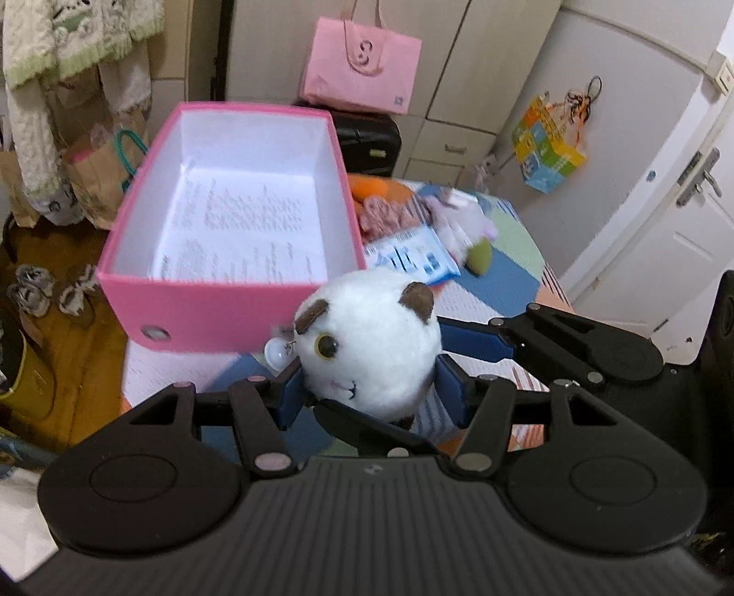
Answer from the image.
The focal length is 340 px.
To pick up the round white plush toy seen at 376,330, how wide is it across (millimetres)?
Around 60 millimetres.
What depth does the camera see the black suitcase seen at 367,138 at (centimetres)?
Around 93.2 centimetres.
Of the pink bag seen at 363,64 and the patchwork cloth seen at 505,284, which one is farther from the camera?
The pink bag.
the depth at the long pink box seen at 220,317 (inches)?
Around 9.6 inches.
